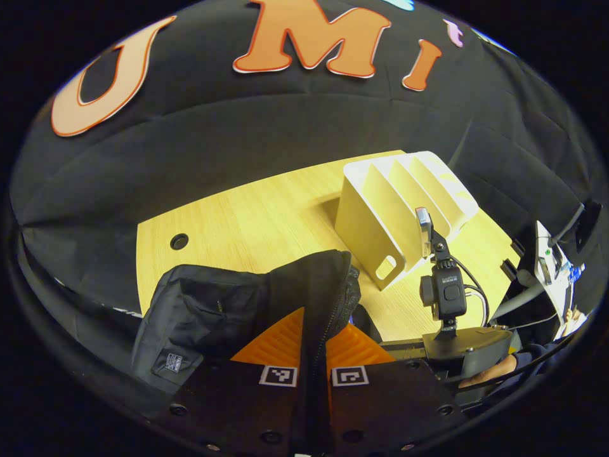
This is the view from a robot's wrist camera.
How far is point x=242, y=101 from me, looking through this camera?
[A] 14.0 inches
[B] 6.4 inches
A
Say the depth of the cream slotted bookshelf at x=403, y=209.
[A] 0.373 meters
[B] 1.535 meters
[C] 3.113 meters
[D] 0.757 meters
A
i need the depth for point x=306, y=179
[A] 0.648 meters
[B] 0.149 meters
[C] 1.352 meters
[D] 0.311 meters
A
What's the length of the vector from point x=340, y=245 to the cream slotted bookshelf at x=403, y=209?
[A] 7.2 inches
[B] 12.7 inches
A
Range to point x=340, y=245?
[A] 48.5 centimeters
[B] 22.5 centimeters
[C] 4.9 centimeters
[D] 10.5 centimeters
A
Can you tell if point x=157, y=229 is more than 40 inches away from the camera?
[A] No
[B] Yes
A
